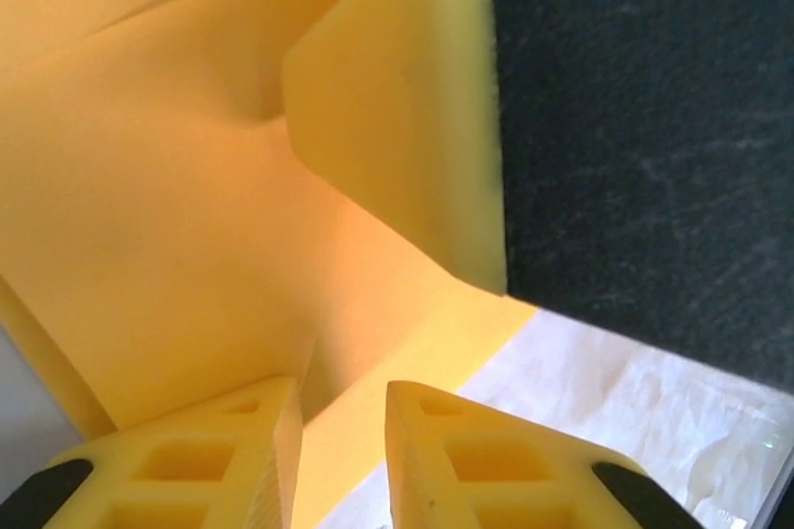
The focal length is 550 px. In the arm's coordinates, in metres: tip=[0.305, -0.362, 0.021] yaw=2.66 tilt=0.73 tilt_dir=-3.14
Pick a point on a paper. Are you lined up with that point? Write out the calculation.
Paper: pixel (149, 185)
Going straight down, the gripper lands at: (321, 393)
Offset right in the image ≈ -0.029 m
Offset up in the image ≈ 0.039 m
Image right, in the arm's axes = (cos(yaw), sin(yaw)) = (cos(2.66), sin(2.66)) = (-0.886, 0.463)
Image up, in the arm's axes = (-sin(yaw), cos(yaw)) = (-0.463, -0.886)
Move = offset right * image right + offset up * image up = -0.029 * (-0.886, 0.463) + 0.039 * (-0.463, -0.886) = (0.008, -0.048) m
New position = tip + move = (0.305, -0.362) + (0.008, -0.048) = (0.313, -0.410) m
Distance to move = sqrt(0.008^2 + (-0.048)^2) = 0.049 m
Lined up (within 0.02 m)? 0.049 >= 0.02, so no
